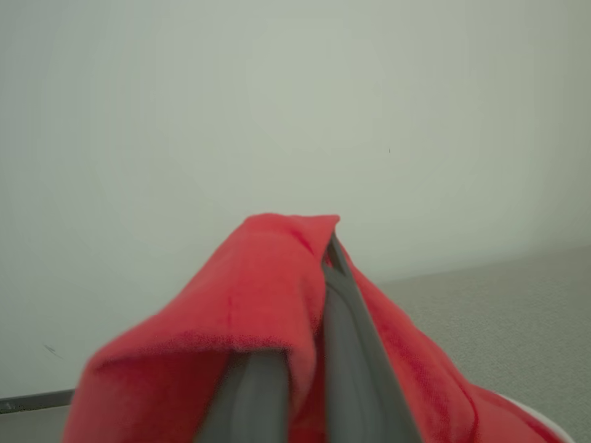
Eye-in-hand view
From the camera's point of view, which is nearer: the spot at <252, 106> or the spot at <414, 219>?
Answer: the spot at <252, 106>
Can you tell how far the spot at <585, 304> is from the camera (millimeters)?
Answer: 509 mm
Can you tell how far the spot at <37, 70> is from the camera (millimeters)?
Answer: 574 mm
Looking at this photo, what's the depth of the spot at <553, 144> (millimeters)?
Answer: 826 mm
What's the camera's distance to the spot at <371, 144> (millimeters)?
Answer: 736 mm
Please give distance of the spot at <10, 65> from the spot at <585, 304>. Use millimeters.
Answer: 1127 mm
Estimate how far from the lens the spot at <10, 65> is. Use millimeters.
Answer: 563 mm
